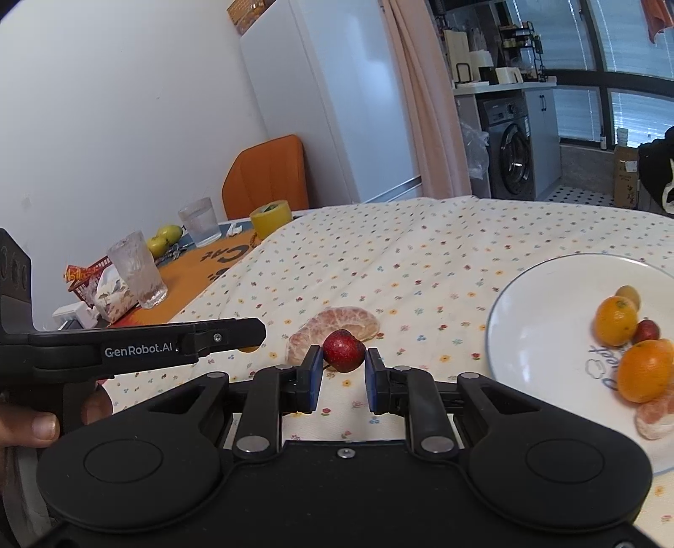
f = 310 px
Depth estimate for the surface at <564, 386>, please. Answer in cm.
17.0 cm

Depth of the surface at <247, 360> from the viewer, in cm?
29.6 cm

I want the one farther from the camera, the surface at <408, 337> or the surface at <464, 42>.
the surface at <464, 42>

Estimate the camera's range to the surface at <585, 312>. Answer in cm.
20.8 cm

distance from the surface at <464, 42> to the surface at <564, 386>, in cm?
177.6 cm

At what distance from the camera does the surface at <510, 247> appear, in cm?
33.6 cm

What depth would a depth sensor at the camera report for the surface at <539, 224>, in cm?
36.5 cm

